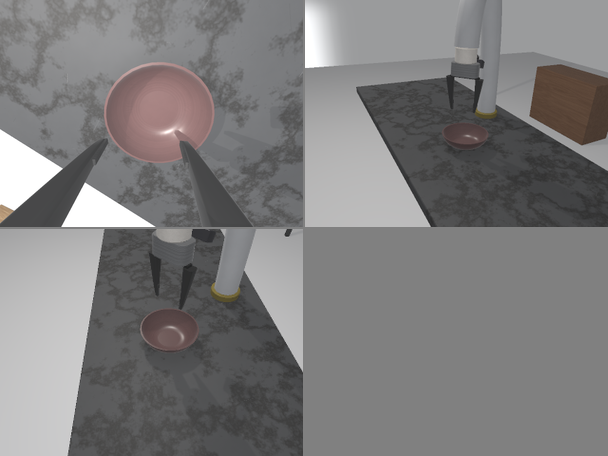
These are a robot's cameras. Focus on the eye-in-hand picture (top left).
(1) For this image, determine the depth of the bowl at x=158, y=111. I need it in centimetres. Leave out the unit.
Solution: 24.8
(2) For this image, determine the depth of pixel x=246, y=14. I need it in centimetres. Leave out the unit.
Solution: 19.7
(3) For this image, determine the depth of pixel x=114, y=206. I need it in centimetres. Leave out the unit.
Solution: 150.1
